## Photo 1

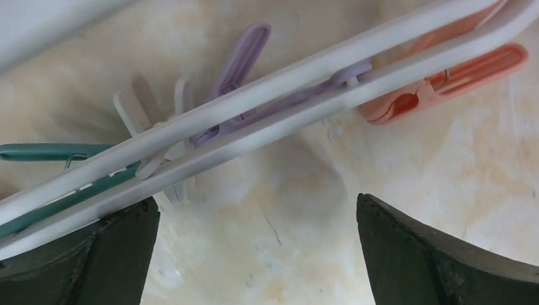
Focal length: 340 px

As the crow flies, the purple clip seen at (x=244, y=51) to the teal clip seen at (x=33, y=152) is 10.5 centimetres.
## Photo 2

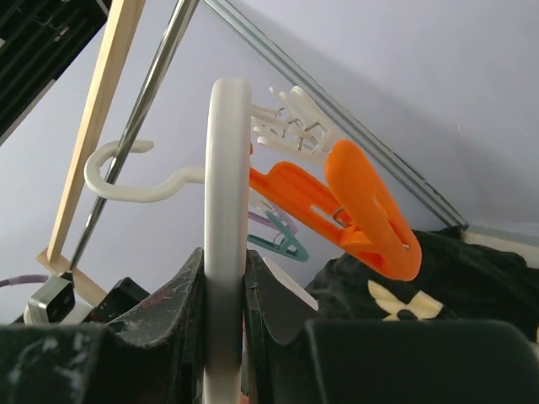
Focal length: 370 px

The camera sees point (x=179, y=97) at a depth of 82.2 centimetres.
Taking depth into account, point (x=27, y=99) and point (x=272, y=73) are 245.6 centimetres apart.
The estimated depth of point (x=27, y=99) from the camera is 249.0 centimetres.
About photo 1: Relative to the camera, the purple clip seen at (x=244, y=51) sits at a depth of 14.2 centimetres.
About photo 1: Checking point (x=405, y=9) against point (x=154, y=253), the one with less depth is point (x=405, y=9).
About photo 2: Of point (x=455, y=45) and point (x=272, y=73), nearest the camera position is point (x=455, y=45).
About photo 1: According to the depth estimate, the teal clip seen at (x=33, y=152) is 14.9 centimetres from the camera.
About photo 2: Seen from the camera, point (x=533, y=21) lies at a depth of 38.3 centimetres.
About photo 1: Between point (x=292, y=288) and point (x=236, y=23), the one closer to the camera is point (x=236, y=23).
